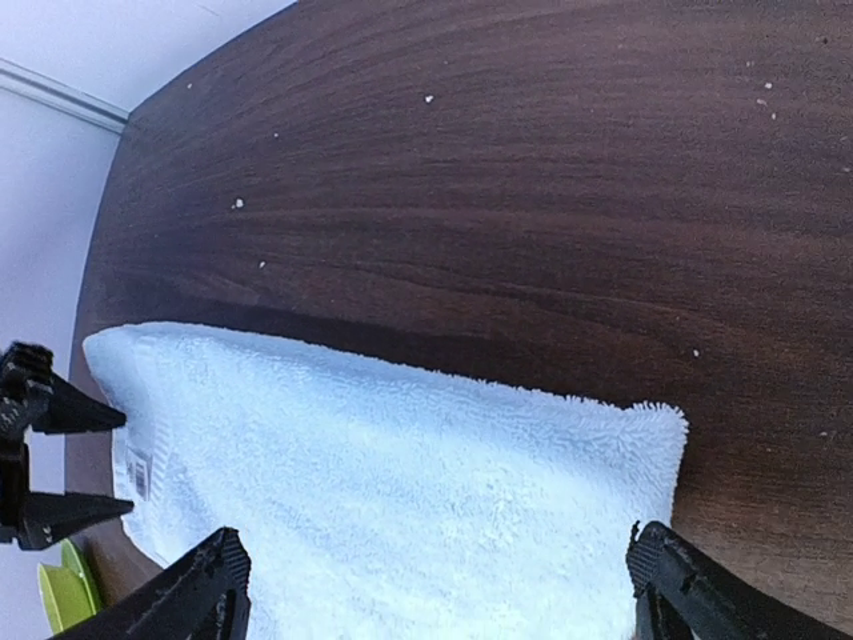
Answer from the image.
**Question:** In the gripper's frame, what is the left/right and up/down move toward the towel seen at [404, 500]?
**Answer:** You'd move 1.2 cm to the left and 2.9 cm down.

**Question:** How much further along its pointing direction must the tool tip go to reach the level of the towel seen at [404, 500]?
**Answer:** It's 4.6 cm.

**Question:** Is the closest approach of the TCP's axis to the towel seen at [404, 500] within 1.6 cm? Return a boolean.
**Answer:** false

